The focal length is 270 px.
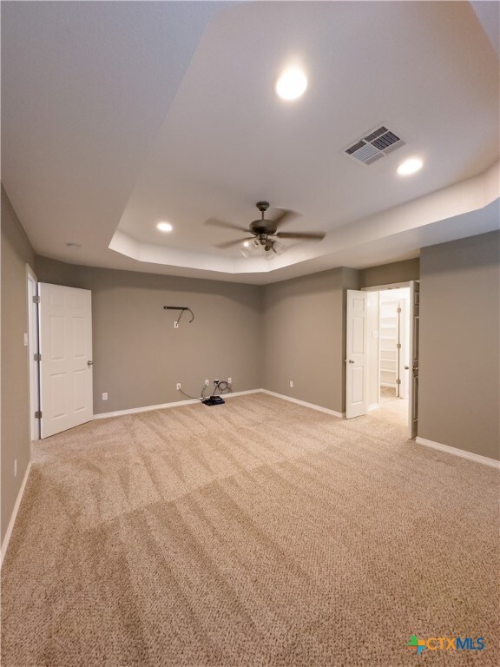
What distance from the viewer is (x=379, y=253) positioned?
3.76 m

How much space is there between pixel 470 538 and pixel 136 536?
245cm

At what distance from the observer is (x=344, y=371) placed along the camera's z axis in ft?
15.0

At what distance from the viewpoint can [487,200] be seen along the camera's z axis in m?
2.27

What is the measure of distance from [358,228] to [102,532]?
3.96m

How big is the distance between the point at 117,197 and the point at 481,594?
3615 mm

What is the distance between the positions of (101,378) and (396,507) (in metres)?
4.46

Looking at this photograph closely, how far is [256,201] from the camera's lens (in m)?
2.81

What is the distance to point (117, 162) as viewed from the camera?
68.4 inches

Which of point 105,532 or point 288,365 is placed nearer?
point 105,532

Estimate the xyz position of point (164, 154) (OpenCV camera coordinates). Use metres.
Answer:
(-0.66, -1.37, 2.06)

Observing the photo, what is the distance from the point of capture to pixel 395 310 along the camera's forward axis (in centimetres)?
638

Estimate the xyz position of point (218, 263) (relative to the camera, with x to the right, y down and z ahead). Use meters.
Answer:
(-0.58, -1.28, 4.92)

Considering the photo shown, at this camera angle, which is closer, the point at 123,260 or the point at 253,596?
the point at 253,596

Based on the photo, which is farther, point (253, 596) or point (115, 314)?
point (115, 314)

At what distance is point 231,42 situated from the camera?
1.26 m

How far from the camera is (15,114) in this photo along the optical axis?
133 cm

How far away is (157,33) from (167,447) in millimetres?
3621

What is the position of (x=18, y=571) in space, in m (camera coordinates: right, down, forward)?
(-1.45, 1.49, 1.68)

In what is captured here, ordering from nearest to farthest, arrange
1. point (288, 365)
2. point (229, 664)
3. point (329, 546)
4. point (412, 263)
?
point (229, 664)
point (329, 546)
point (412, 263)
point (288, 365)

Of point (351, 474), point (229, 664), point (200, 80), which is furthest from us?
point (351, 474)

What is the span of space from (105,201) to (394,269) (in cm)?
409

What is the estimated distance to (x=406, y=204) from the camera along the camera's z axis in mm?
2850
